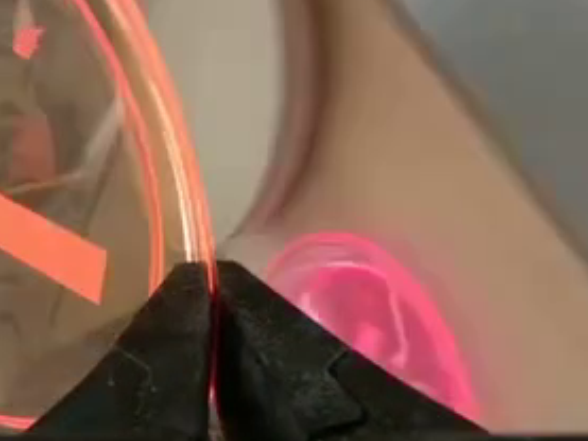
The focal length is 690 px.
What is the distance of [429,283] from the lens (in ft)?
0.974

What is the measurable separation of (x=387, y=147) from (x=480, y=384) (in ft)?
0.335

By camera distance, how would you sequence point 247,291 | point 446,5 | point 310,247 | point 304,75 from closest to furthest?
point 247,291
point 304,75
point 310,247
point 446,5

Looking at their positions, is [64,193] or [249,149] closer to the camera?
[64,193]

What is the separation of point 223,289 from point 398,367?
0.231 meters

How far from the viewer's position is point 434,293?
295mm

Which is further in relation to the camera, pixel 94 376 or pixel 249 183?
pixel 249 183

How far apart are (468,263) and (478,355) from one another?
3.4 centimetres

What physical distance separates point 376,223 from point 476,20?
197 mm

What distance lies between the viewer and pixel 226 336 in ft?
0.290

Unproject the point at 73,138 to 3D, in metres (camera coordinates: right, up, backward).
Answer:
(-0.044, 0.016, -0.131)

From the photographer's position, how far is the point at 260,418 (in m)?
0.079

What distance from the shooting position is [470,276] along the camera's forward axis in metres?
0.280

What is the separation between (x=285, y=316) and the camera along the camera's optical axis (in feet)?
0.280

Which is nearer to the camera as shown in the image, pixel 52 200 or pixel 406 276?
pixel 52 200

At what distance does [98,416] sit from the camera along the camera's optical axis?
60 mm

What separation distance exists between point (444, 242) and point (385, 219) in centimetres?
3.4

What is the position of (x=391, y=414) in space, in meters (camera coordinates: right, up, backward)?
(0.008, -0.017, -0.064)

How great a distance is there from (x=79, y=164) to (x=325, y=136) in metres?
0.221

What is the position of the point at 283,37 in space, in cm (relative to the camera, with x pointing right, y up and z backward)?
(-0.5, 8.4, -31.4)

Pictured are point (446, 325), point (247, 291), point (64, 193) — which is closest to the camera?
point (247, 291)

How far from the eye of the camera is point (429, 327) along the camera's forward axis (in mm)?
297

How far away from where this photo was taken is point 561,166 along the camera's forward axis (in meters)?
0.414
